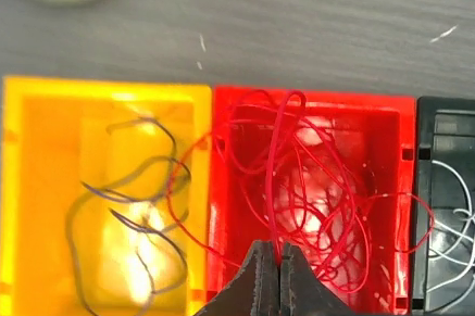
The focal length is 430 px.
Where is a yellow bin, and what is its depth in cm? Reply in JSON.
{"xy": [94, 250], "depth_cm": 31.9}
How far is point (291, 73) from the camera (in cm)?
32.5
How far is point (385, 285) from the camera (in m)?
0.262
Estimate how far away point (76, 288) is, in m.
0.316
